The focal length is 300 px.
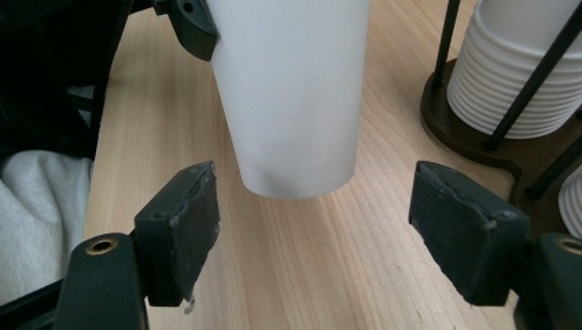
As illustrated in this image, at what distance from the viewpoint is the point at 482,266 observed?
0.066 m

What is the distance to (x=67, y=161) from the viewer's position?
0.306 metres

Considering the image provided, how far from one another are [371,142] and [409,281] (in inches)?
3.99

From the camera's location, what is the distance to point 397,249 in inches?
7.07

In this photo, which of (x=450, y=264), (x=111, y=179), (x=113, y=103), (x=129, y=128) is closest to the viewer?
(x=450, y=264)

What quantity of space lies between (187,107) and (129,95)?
7.7cm

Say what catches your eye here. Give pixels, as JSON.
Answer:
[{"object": "cup", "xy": [291, 88]}]

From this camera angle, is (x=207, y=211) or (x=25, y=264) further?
(x=25, y=264)

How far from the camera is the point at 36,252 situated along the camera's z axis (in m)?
0.198

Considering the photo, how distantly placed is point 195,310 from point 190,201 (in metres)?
0.136

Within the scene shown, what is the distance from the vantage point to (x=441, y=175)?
86mm

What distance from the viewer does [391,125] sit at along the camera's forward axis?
0.761 ft

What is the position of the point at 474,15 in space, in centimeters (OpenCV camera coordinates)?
(10.7, -8.7, 17.3)

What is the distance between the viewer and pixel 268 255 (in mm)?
191

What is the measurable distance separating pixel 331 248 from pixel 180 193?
13.1cm

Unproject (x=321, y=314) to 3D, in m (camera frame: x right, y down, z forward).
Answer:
(0.018, 0.084, 0.167)

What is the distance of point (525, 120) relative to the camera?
180 millimetres

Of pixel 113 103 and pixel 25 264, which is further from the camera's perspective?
pixel 113 103
